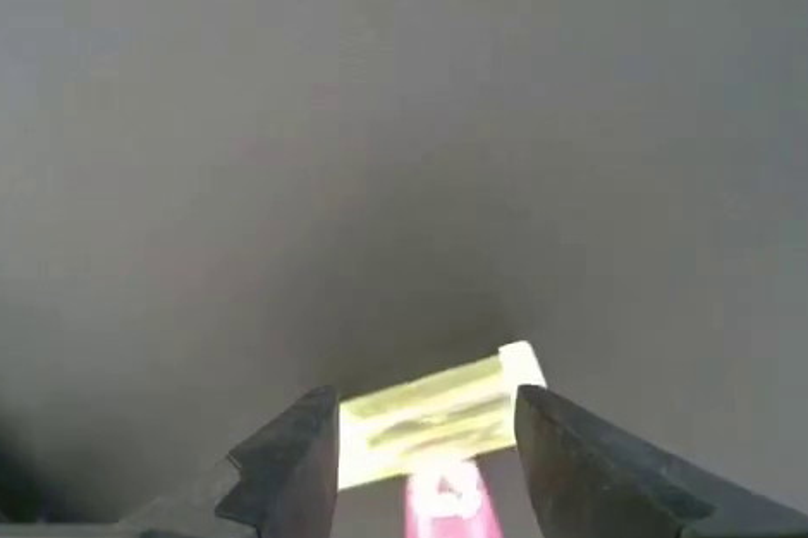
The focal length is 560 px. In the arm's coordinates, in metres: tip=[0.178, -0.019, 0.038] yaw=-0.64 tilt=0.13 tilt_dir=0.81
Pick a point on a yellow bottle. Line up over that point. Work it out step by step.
Yellow bottle: at (439, 409)
Where the gripper would land: (403, 341)
Offset right in the image ≈ 0.008 m
Offset up in the image ≈ -0.012 m
Image right, in the arm's axes = (cos(yaw), sin(yaw)) = (cos(-0.64), sin(-0.64)) = (0.802, -0.597)
Image up, in the arm's axes = (-sin(yaw), cos(yaw)) = (0.597, 0.802)
Move = offset right × image right + offset up × image up = 0.008 × (0.802, -0.597) + (-0.012) × (0.597, 0.802) = (-0.001, -0.014) m
New position = tip + move = (0.178, -0.019) + (-0.001, -0.014) = (0.177, -0.033) m
Distance to move = √((-0.001)² + (-0.014)²) = 0.014 m
Lined up before moving (within 0.02 m)? 0.014 < 0.02, so yes
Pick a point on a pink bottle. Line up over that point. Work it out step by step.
Pink bottle: at (444, 514)
Where the gripper would land: (403, 341)
Offset right in the image ≈ 0.006 m
Offset up in the image ≈ -0.029 m
Image right, in the arm's axes = (cos(yaw), sin(yaw)) = (cos(-0.64), sin(-0.64)) = (0.802, -0.597)
Image up, in the arm's axes = (-sin(yaw), cos(yaw)) = (0.597, 0.802)
Move = offset right × image right + offset up × image up = 0.006 × (0.802, -0.597) + (-0.029) × (0.597, 0.802) = (-0.013, -0.027) m
New position = tip + move = (0.178, -0.019) + (-0.013, -0.027) = (0.165, -0.046) m
Distance to move = √((-0.013)² + (-0.027)²) = 0.030 m
Lined up before moving (within 0.02 m)? 0.030 ≥ 0.02, so no
